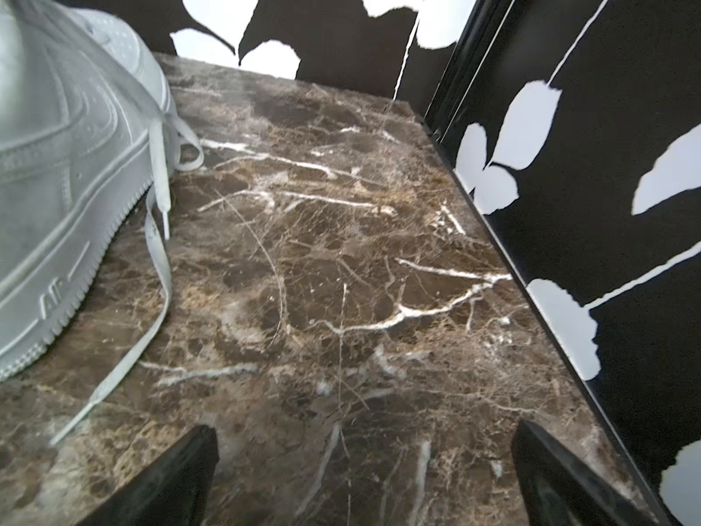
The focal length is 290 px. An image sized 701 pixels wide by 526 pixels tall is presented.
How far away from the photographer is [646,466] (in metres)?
0.236

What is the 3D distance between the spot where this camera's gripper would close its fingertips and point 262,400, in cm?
8.2

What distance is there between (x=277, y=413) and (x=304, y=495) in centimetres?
3.8

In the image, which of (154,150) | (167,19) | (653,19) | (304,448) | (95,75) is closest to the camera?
(304,448)

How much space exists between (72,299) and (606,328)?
0.400 m

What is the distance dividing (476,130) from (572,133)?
13.9 centimetres

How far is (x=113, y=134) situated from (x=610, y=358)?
1.369 feet

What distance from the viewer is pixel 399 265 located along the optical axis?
24.2 centimetres

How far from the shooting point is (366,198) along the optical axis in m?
0.280

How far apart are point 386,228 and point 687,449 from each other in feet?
0.930

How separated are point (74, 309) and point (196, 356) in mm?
63

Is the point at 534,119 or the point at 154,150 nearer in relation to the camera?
the point at 154,150

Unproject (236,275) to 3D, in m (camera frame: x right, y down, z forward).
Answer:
(-0.074, 0.008, 0.196)

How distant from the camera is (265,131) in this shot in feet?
0.968

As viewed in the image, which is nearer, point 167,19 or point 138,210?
point 138,210

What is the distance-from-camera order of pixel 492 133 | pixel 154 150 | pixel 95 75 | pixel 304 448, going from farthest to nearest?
pixel 492 133, pixel 154 150, pixel 95 75, pixel 304 448

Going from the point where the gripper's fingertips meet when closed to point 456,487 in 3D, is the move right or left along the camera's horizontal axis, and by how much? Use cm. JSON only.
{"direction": "right", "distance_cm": 5.5}

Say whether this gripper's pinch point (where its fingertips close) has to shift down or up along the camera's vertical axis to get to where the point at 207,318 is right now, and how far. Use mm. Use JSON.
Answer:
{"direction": "up", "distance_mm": 23}

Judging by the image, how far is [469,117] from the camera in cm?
43.1

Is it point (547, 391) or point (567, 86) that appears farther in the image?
point (567, 86)

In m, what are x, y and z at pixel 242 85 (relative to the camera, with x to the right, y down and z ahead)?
(-0.117, -0.180, 0.331)

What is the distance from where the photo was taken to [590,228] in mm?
281

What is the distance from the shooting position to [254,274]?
199 millimetres

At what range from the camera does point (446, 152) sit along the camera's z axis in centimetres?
47.5

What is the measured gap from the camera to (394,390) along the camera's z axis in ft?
0.593

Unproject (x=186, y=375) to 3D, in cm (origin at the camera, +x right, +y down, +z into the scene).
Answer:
(-8.5, 5.5, 15.4)

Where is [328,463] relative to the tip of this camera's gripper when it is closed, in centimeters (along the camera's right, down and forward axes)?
(-1.5, 4.3, 5.5)
